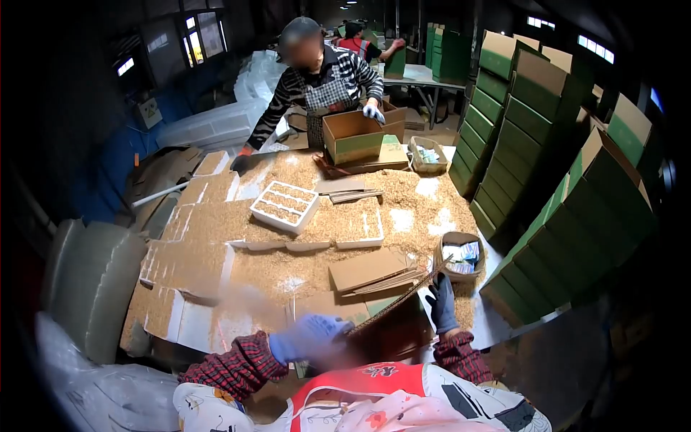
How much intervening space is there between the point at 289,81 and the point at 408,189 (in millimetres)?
828

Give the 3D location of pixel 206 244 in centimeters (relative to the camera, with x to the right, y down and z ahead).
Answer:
(-59.8, 12.7, 84.4)

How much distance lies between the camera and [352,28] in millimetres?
1529

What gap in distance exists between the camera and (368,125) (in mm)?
1106

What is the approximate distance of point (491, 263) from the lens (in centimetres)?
78.2

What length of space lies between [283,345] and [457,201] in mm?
994

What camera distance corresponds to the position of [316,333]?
1.072 ft

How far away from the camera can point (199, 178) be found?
113.0cm

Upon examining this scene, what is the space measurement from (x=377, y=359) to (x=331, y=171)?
2.870 feet

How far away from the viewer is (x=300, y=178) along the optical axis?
45.36 inches

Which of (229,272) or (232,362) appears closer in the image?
(232,362)

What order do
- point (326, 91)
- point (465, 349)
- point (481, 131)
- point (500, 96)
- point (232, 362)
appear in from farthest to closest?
point (326, 91), point (481, 131), point (500, 96), point (465, 349), point (232, 362)

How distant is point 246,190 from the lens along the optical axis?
114.1cm

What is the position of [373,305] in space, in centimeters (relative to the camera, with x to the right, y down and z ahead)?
(10.9, 29.8, 69.1)

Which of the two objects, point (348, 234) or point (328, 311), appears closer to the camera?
point (328, 311)

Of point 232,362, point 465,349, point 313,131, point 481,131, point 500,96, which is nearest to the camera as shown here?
point 232,362

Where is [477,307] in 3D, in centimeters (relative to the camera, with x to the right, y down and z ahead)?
(52.7, 35.3, 68.2)

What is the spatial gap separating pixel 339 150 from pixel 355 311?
0.71 metres

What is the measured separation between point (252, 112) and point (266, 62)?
1.02m

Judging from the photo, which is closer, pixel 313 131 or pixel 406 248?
pixel 406 248

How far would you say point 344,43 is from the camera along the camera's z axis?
1704 millimetres

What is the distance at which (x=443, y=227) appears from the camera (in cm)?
92.0

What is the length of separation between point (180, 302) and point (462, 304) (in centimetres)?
116.1
